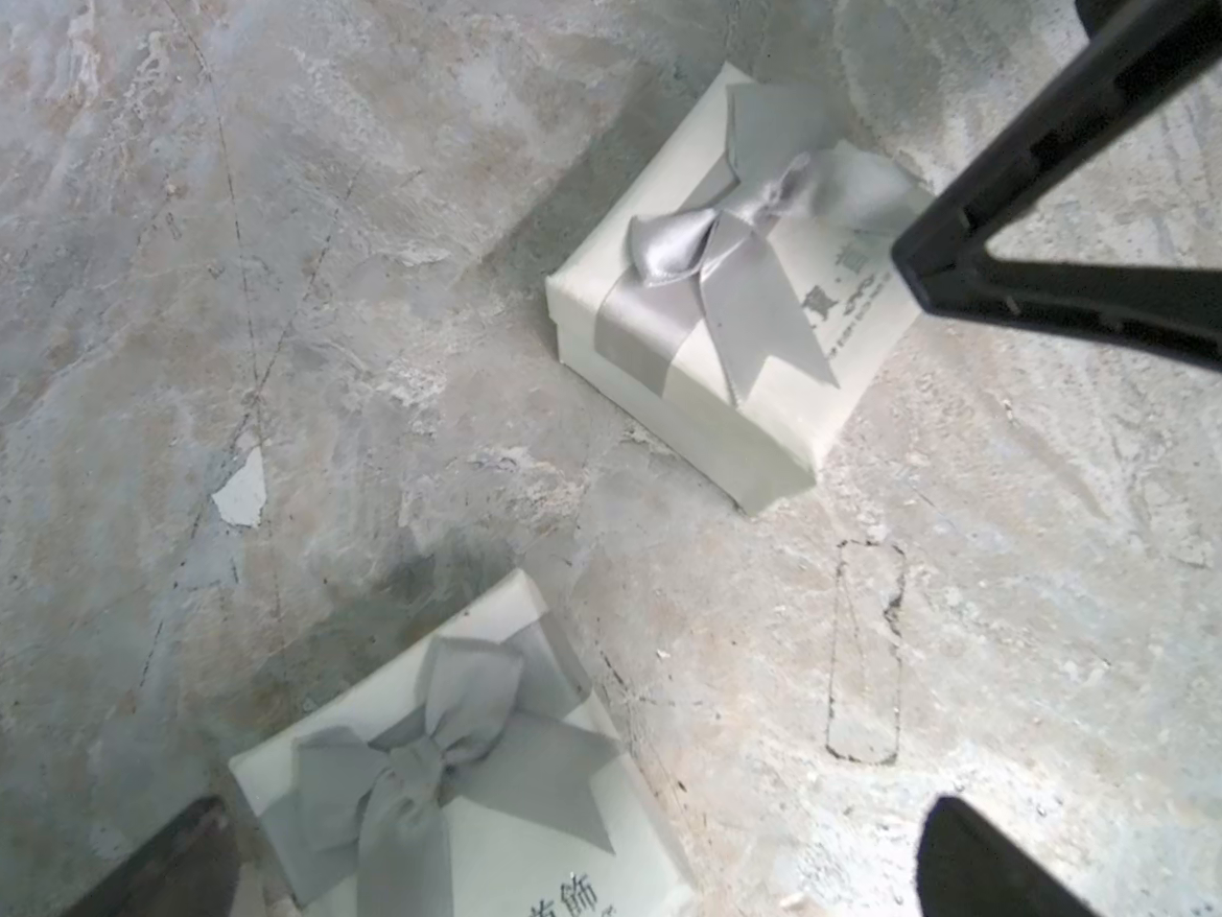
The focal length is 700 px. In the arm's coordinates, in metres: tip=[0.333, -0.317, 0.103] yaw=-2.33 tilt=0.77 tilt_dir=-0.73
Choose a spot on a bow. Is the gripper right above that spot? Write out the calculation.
Bow: pixel (495, 755)
Where the gripper would land: (585, 758)
Offset right in the picture ≈ -0.019 m
Offset up in the picture ≈ 0.001 m
Picture right, in the arm's axes = (cos(yaw), sin(yaw)) = (cos(-2.33), sin(-2.33)) = (-0.688, -0.725)
Picture up, in the arm's axes = (-sin(yaw), cos(yaw)) = (0.725, -0.688)
Move = offset right * picture right + offset up * picture up = -0.019 * (-0.688, -0.725) + 0.001 * (0.725, -0.688) = (0.014, 0.013) m
New position = tip + move = (0.333, -0.317) + (0.014, 0.013) = (0.347, -0.304) m
Length of the move = sqrt(0.014^2 + 0.013^2) = 0.019 m
Lined up (within 0.02 m)? 0.019 < 0.02, so yes
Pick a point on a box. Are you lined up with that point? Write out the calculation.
Box: pixel (537, 902)
Where the gripper would land: (585, 758)
Offset right in the picture ≈ -0.011 m
Offset up in the picture ≈ -0.025 m
Picture right, in the arm's axes = (cos(yaw), sin(yaw)) = (cos(-2.33), sin(-2.33)) = (-0.688, -0.725)
Picture up, in the arm's axes = (-sin(yaw), cos(yaw)) = (0.725, -0.688)
Move = offset right * picture right + offset up * picture up = -0.011 * (-0.688, -0.725) + (-0.025) * (0.725, -0.688) = (-0.011, 0.025) m
New position = tip + move = (0.333, -0.317) + (-0.011, 0.025) = (0.322, -0.292) m
Length of the move = sqrt((-0.011)^2 + 0.025^2) = 0.027 m
Lined up (within 0.02 m)? 0.027 >= 0.02, so no
